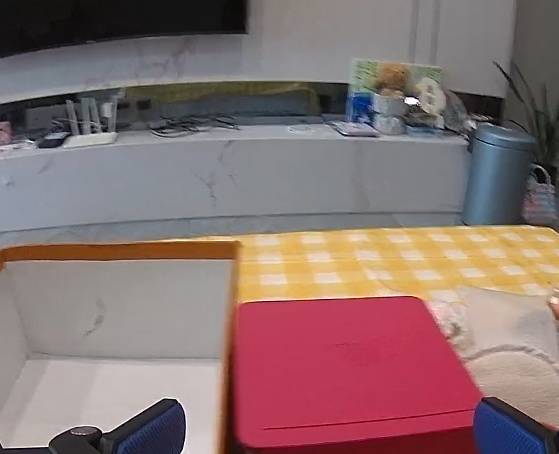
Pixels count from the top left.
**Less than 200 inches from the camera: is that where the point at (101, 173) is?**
Yes

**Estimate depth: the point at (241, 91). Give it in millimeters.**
I'd say 1927 millimeters.

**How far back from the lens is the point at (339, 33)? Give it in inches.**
I'd estimate 73.4 inches.

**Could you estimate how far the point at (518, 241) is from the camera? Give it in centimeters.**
I'd say 68.6 centimeters.

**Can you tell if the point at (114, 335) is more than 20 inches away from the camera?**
No

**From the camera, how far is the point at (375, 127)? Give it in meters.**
1.927 meters, roughly.

